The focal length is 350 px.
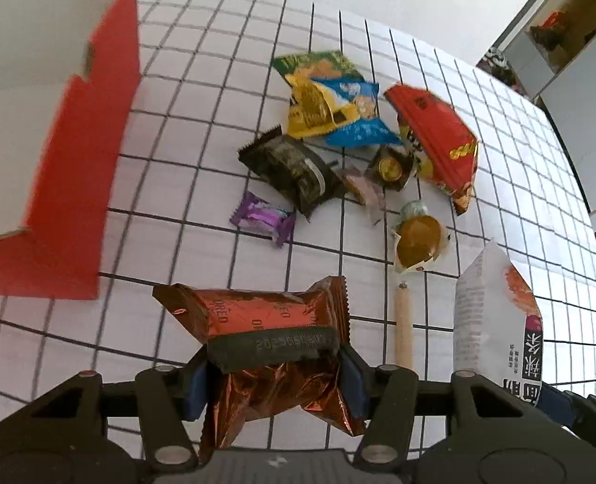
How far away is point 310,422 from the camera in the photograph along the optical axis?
19.8cm

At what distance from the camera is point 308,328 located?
123mm

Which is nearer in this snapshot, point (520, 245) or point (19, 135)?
point (19, 135)

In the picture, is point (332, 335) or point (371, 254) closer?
point (332, 335)

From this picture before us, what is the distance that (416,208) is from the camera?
10.43 inches

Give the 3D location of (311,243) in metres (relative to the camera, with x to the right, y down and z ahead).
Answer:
(0.010, 0.001, 0.250)

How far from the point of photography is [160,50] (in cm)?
28.9

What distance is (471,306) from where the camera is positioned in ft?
0.58

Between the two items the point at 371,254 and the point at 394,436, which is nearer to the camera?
the point at 394,436

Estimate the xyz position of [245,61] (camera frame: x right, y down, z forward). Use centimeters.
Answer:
(-4.9, -17.9, 31.1)

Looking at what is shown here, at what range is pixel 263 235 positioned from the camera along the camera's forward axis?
9.51 inches

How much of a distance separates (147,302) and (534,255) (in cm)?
38.0

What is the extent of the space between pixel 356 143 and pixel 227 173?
106mm

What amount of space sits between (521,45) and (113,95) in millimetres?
3006

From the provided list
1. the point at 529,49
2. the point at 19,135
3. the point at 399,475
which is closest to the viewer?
the point at 399,475

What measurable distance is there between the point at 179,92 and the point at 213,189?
0.11 meters

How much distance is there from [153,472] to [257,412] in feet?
0.24

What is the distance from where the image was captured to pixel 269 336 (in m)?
0.12

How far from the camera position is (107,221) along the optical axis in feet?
0.70

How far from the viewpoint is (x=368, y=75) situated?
356 mm

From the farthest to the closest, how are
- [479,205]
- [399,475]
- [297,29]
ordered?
[297,29] → [479,205] → [399,475]

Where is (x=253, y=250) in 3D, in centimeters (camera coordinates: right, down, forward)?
(-3.0, 0.6, 23.5)

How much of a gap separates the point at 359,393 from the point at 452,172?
203mm
